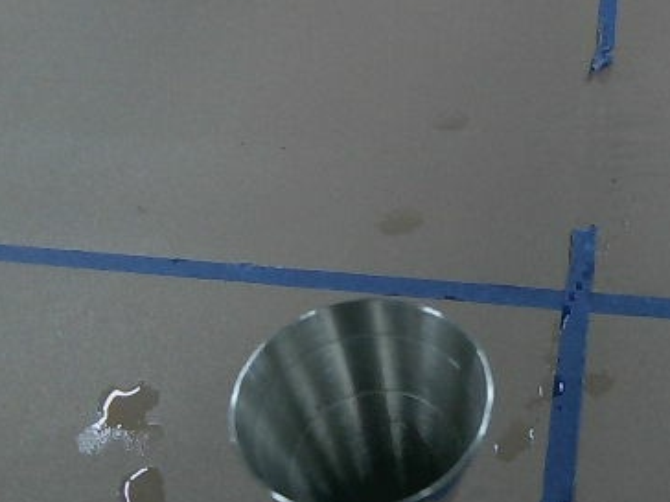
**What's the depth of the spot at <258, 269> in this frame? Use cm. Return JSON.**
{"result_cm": 35.7}

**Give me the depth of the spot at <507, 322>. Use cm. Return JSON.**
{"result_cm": 31.3}

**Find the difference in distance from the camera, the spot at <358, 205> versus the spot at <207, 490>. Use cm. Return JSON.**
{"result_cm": 9.0}

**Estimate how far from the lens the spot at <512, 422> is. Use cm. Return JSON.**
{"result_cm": 28.2}

